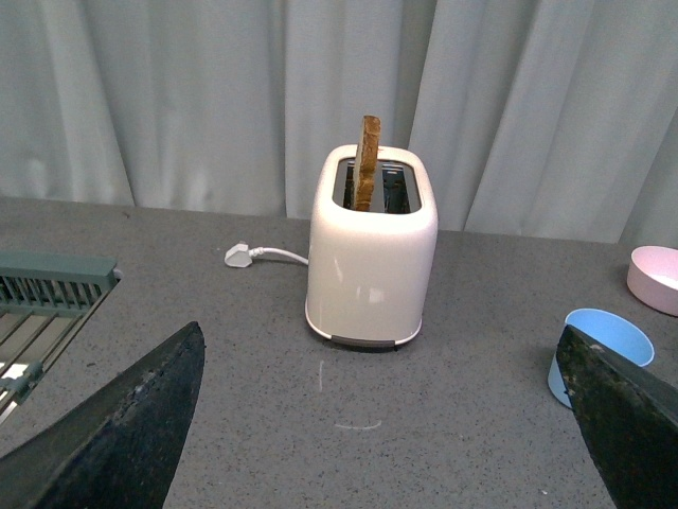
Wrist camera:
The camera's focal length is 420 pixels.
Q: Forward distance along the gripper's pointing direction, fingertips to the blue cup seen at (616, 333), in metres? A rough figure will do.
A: 0.25
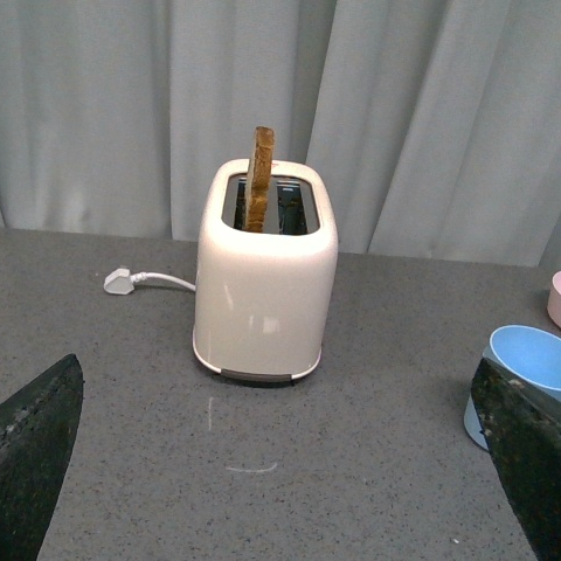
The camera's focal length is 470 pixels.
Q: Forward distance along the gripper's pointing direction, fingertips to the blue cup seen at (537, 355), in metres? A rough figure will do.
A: 0.26
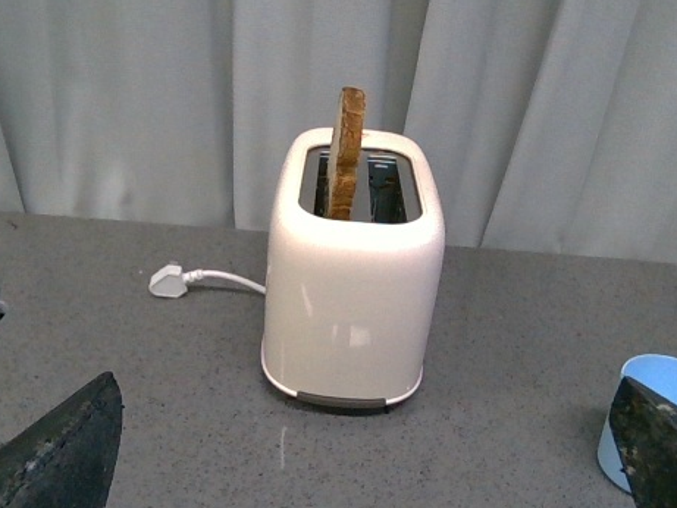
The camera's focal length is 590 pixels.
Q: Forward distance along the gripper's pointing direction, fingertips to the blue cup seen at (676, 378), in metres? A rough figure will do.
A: 0.26
